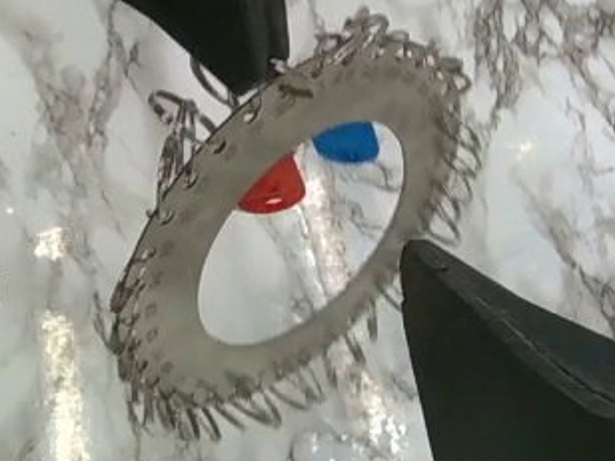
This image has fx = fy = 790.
### What's the distance from my viewpoint to point [150, 352]? A rough figure will do. Use a full sentence.
Looking through the camera, point [150, 352] is about 223 mm away.

### Of the two, point [542, 320] and point [72, 348], which is closest to the camera? Use a full sentence.
Between point [542, 320] and point [72, 348], the lens is nearest to point [542, 320].

### So how far away from us is point [612, 316] in this picture? A rough figure will do. Use a full sentence.
From the look of it, point [612, 316] is 383 mm from the camera.

### Checking: how far is point [370, 200] from point [72, 348]? A rough figure will do. Use a full sentence.
The distance from point [370, 200] to point [72, 348] is 164 mm.

### Would you say point [424, 282] or point [370, 200] is farther from the camera? Use a full sentence.
Comparing how far point [424, 282] and point [370, 200] are from the camera, the farther is point [370, 200].

### What is the direct line distance between point [424, 282] and point [150, 352]? A rough figure will do. Use a full sentence.
The 3D distance between point [424, 282] and point [150, 352] comes to 112 mm.

